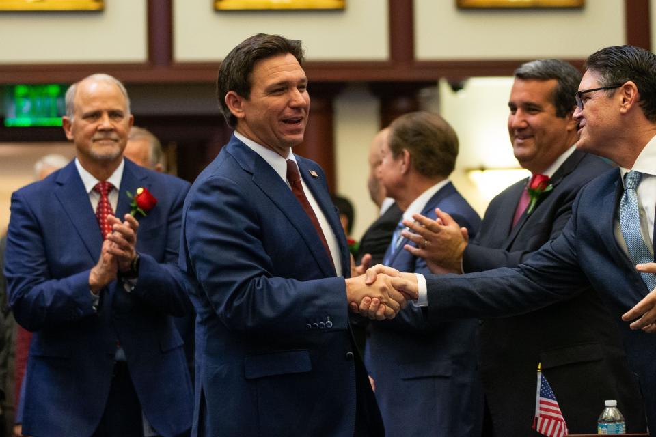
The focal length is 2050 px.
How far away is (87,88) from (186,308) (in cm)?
123

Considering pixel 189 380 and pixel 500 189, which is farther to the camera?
pixel 500 189

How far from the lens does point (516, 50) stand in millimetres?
19429

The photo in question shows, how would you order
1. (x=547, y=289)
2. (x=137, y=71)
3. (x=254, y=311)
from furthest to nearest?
1. (x=137, y=71)
2. (x=547, y=289)
3. (x=254, y=311)

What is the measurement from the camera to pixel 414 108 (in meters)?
19.6

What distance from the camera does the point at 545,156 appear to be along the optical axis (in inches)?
325

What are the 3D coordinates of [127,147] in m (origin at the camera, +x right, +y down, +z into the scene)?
(-1.11, -0.39, 11.31)

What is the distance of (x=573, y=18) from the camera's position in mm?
19563

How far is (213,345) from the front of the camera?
20.3ft

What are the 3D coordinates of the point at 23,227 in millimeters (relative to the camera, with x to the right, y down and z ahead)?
(-1184, 33, 7952)

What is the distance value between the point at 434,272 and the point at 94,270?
142 cm

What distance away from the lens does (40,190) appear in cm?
815

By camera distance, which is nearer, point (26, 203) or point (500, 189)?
point (26, 203)

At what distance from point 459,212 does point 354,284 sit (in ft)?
8.13

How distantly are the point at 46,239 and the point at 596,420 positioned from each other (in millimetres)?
2246

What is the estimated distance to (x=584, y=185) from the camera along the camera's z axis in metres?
7.44

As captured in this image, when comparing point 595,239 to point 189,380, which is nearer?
point 595,239

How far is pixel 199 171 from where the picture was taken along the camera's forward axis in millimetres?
20803

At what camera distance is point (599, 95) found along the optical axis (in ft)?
22.0

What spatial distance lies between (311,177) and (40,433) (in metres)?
1.60

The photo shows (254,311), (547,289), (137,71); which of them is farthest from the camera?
(137,71)

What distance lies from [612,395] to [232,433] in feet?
5.98

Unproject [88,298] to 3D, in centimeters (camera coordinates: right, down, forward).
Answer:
(-89, 30, 761)
